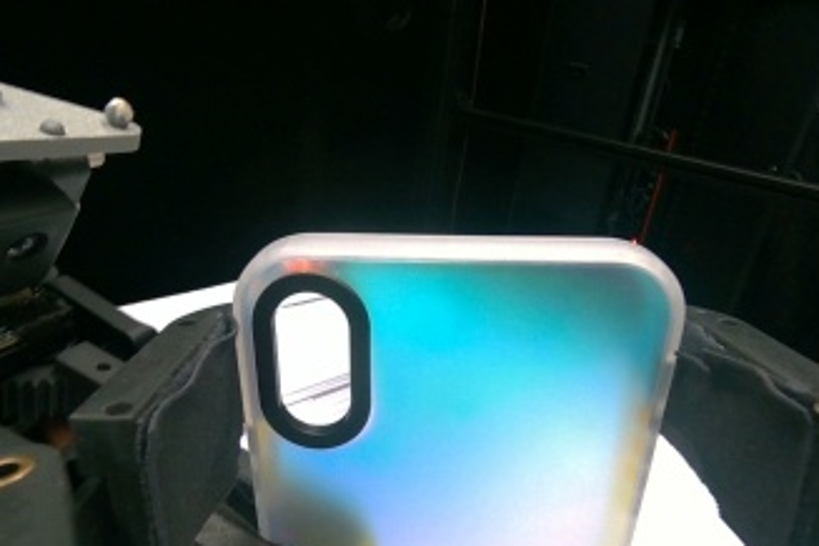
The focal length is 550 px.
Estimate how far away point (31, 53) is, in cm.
73.8
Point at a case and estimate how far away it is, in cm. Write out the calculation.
Position in the image: (457, 494)
Opposite edges: (246, 418), (659, 418)
Apparent size = 659 - 246 = 413 px
True size ≈ 6.9 cm
Depth = focal length · true size / apparent size = 550 · 6.9 / 413 = 9.2 cm
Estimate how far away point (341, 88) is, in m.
1.12
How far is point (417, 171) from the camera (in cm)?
139.3
